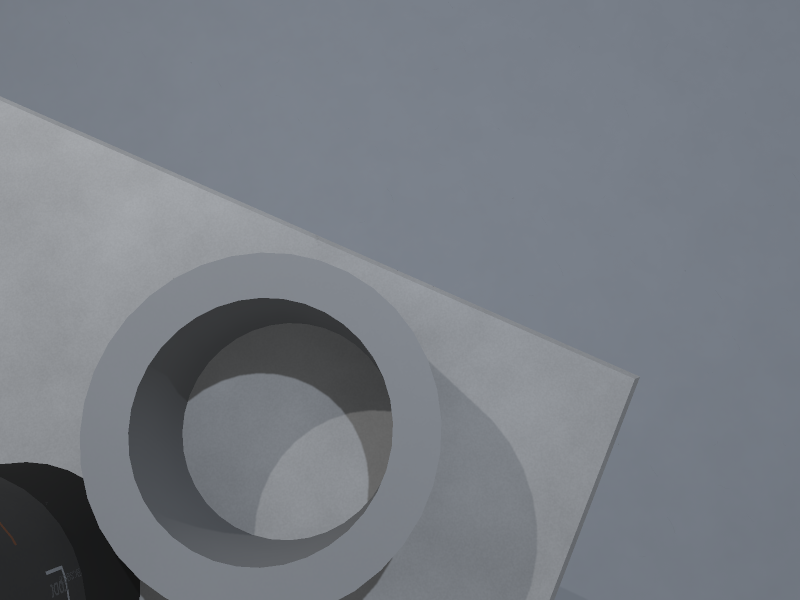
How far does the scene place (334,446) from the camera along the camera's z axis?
0.787ft

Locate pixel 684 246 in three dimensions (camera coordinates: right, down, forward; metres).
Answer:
(0.378, -0.071, 0.899)

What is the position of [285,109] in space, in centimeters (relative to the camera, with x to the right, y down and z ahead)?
(-15.9, -26.5, 94.1)

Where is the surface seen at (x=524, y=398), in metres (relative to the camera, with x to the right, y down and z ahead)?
(0.045, 0.035, 0.243)

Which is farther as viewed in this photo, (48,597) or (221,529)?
(221,529)

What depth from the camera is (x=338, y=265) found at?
0.252m

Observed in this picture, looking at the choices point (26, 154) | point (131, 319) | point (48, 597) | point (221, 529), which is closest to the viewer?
point (48, 597)

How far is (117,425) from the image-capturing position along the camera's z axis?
0.638ft

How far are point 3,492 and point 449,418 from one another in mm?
139

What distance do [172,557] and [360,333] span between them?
8.1 cm

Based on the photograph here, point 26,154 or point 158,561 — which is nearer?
point 158,561

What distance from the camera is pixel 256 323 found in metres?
0.238

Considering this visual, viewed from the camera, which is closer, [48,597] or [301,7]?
[48,597]

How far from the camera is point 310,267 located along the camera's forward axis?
0.666ft

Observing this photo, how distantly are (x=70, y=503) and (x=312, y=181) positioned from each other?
743 mm

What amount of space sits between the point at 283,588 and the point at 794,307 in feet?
2.912

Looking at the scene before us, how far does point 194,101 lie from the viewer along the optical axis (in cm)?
94.4

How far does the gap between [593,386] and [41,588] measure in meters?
0.181

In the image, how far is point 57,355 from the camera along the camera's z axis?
0.810ft

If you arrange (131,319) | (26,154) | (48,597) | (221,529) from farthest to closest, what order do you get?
(26,154) → (221,529) → (131,319) → (48,597)

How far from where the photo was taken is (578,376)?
244 millimetres

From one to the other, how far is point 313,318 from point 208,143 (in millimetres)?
774

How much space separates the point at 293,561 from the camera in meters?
0.187
